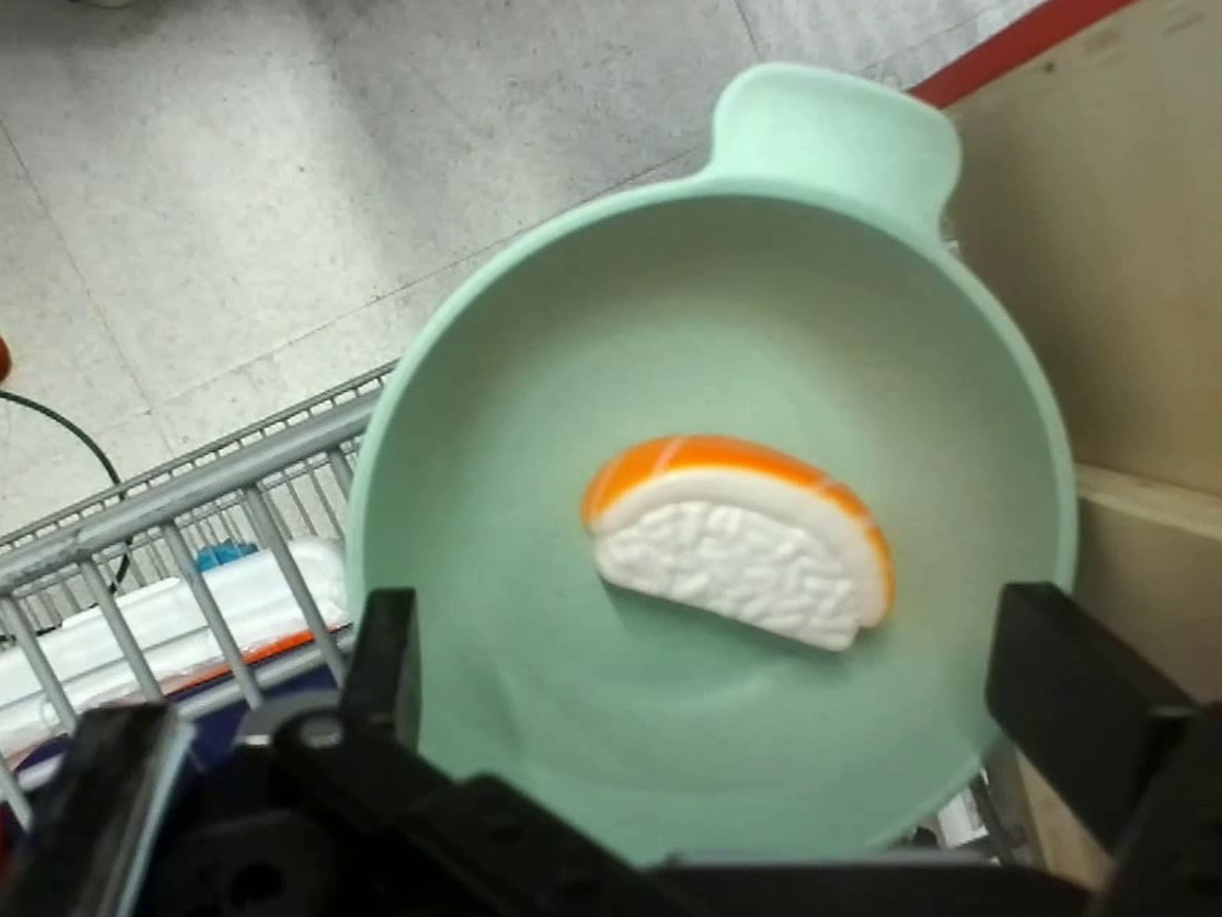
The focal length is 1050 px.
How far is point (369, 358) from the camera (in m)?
0.92
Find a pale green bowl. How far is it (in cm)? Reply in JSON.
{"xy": [746, 302], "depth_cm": 18.2}
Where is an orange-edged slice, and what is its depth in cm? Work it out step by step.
Pixel: (727, 527)
Opposite edges: (590, 485), (893, 577)
Size in pixels = sqrt((893 - 590)^2 + (577 - 485)^2) = 317 px
Real size ≈ 5.7 cm
Distance from the camera = focal length * real size / size in pixels = 1050 * 5.7 / 317 = 18.9 cm
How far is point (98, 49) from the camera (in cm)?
87.2
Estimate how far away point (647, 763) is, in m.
0.21
